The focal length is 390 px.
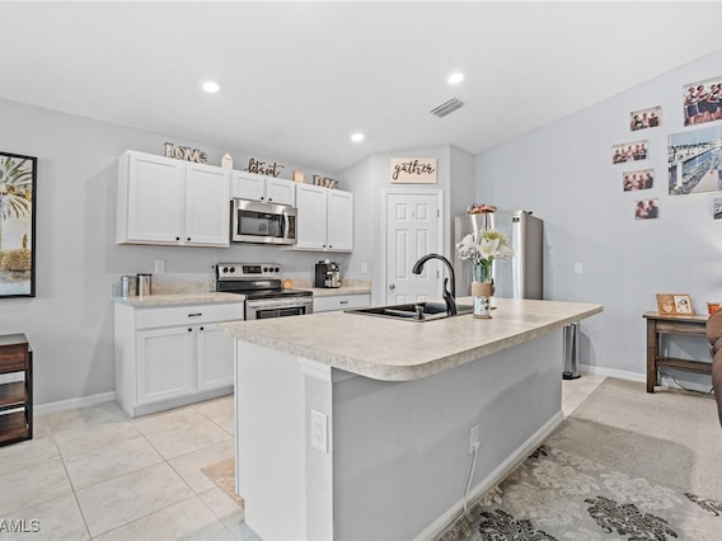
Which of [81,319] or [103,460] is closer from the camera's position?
[103,460]

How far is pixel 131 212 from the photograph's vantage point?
125 inches

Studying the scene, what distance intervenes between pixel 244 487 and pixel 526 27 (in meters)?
3.45

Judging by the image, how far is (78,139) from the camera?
319 centimetres

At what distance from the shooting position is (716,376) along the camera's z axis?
0.86 m

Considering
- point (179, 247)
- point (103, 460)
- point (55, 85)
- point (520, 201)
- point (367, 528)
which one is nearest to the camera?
point (367, 528)

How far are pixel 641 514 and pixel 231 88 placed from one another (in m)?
3.72

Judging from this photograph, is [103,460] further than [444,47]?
No

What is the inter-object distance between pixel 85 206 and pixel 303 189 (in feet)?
6.77

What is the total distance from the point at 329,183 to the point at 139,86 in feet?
7.91

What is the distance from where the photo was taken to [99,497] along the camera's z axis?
195 centimetres

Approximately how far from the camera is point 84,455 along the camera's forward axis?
2378 mm

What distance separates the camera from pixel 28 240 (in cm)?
294

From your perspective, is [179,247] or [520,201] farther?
[520,201]

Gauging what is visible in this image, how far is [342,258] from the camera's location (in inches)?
204

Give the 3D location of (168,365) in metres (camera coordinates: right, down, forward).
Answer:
(-1.55, 0.76, 3.11)

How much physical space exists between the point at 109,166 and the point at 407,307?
9.52ft

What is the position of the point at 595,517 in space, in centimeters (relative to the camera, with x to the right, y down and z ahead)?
(110, 115, 182)

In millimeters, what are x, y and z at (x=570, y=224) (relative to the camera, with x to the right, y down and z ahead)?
(2409, -536, 4477)

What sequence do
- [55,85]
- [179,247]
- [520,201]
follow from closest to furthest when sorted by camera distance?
[55,85] → [179,247] → [520,201]

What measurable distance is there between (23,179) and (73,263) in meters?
0.71

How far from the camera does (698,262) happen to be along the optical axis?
12.2 feet

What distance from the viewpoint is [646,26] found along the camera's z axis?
10.0 feet
